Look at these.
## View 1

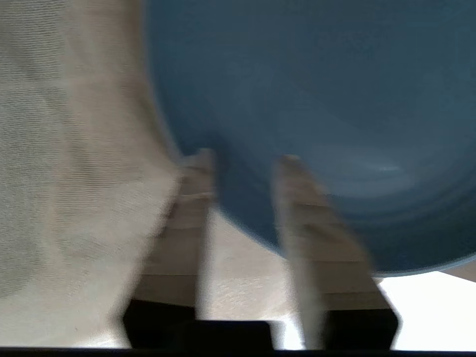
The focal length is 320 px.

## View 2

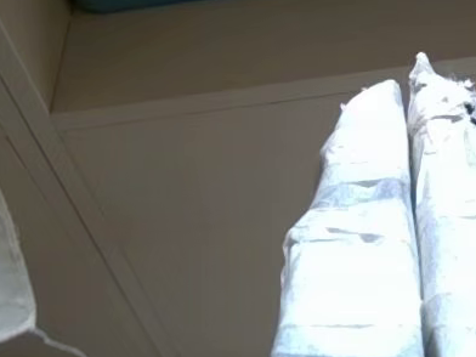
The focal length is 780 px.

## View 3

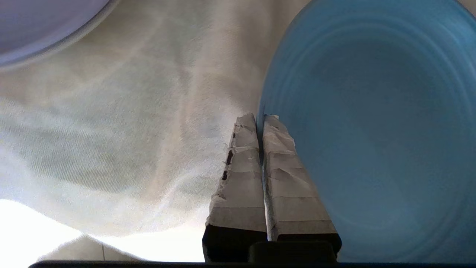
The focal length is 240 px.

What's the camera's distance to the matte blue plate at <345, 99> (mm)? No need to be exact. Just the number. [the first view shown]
182
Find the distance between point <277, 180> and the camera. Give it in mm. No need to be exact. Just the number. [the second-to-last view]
533
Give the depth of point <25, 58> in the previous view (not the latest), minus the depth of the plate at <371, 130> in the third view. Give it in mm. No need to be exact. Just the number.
256
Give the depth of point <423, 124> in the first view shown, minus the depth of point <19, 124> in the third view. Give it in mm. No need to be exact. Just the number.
40
